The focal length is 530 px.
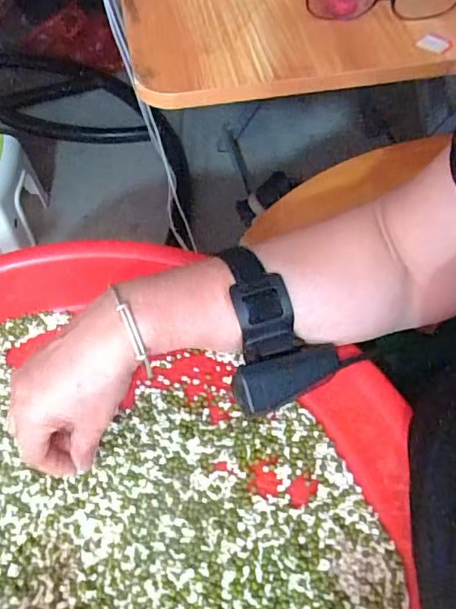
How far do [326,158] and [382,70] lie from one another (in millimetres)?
958

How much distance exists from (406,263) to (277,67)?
7.36 inches

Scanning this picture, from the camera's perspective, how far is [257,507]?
1.305ft

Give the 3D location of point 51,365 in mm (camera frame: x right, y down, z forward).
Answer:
(-115, 38, 332)

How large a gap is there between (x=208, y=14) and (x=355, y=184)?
0.694 feet

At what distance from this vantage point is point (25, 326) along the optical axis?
48.7cm

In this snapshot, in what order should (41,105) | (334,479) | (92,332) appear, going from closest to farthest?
(92,332), (334,479), (41,105)

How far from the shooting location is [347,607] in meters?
0.37

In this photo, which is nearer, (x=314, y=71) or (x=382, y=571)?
(x=382, y=571)

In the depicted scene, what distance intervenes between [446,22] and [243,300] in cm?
31.6

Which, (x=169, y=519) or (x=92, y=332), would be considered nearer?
(x=92, y=332)

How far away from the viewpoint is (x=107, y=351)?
32.9 centimetres

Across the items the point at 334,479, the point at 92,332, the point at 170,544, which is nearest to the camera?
the point at 92,332

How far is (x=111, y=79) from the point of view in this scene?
4.711 ft

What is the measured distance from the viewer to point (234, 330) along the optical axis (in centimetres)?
35.6

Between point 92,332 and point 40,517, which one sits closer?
point 92,332

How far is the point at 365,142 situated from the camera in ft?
4.42

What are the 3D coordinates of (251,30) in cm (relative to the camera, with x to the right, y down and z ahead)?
(1.8, -24.2, 45.4)

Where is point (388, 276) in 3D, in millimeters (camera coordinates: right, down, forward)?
(102, -22, 376)

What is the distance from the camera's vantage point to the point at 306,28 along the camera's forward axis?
0.46m

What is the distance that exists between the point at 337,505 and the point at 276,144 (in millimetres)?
1054

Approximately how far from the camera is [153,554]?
1.225 ft

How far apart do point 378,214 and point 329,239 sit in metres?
0.04
